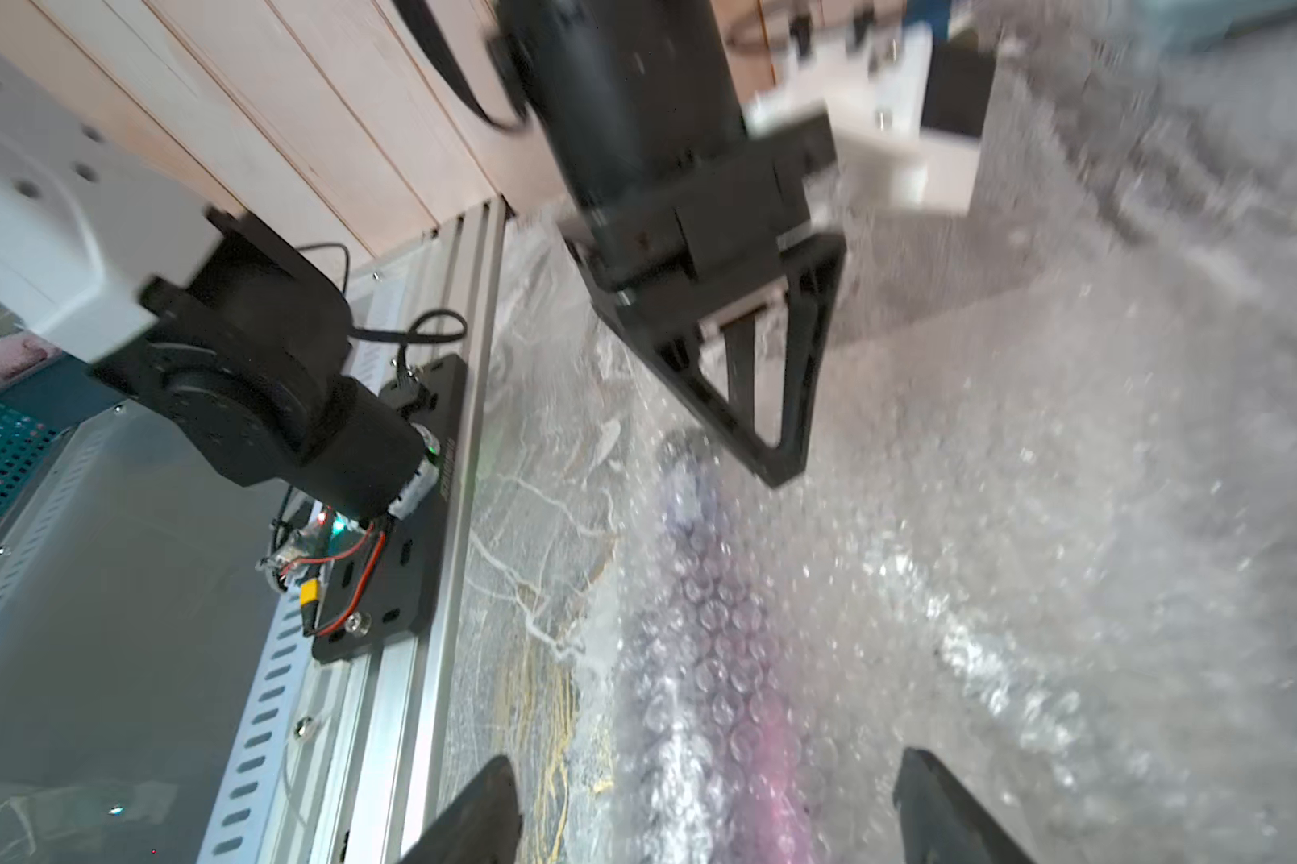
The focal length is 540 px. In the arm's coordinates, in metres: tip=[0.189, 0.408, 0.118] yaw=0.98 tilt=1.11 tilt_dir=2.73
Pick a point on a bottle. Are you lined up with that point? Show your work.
Bottle: at (709, 637)
Spot straight below the gripper: (827, 834)
Offset right in the image ≈ -0.041 m
Offset up in the image ≈ 0.066 m
Image right, in the arm's axes = (cos(yaw), sin(yaw)) = (cos(0.98), sin(0.98)) = (0.557, 0.830)
Image up, in the arm's axes = (-sin(yaw), cos(yaw)) = (-0.830, 0.557)
Move = offset right × image right + offset up × image up = -0.041 × (0.557, 0.830) + 0.066 × (-0.830, 0.557) = (-0.078, 0.003) m
Target = tip + move = (0.189, 0.408) + (-0.078, 0.003) = (0.111, 0.411) m
Length of the move = √((-0.078)² + 0.003²) = 0.078 m
Lined up (within 0.02 m)? 0.078 ≥ 0.02, so no
